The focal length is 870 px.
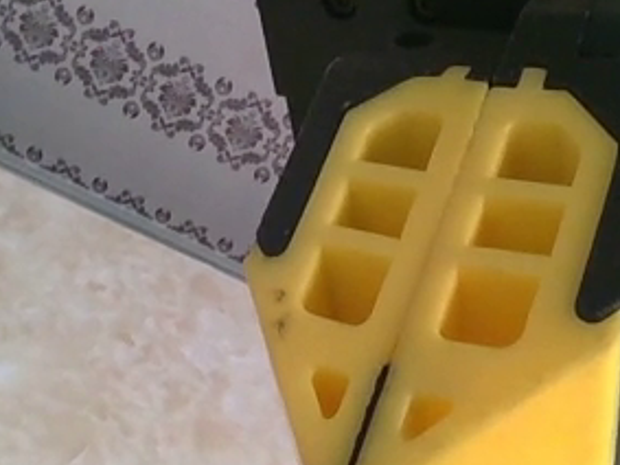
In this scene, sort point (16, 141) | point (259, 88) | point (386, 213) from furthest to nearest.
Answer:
point (16, 141)
point (259, 88)
point (386, 213)

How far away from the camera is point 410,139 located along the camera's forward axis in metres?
0.12

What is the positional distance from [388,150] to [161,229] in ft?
2.13

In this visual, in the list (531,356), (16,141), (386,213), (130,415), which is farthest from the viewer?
(16,141)

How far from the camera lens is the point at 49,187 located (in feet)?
2.20

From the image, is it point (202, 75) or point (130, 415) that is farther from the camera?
point (202, 75)

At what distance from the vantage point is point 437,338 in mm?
102

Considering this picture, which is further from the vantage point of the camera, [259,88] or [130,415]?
[259,88]

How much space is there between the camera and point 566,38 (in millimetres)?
122

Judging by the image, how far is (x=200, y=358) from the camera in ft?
1.93

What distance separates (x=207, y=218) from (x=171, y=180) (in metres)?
0.04

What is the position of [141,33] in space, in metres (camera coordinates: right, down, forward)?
(-0.131, -0.154, 0.685)

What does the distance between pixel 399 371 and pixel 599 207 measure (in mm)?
32

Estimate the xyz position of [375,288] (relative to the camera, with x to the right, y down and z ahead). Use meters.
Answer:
(0.009, 0.007, 0.113)

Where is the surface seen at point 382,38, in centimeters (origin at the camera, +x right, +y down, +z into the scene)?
(1.3, -3.3, 14.9)

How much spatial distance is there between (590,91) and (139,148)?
2.125ft

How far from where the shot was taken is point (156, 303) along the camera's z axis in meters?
0.61

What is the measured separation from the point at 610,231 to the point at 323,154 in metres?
0.04

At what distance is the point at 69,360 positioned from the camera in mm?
533

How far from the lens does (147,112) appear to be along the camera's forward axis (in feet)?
2.35

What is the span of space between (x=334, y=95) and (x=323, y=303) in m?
0.03

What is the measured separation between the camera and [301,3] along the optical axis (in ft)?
0.50
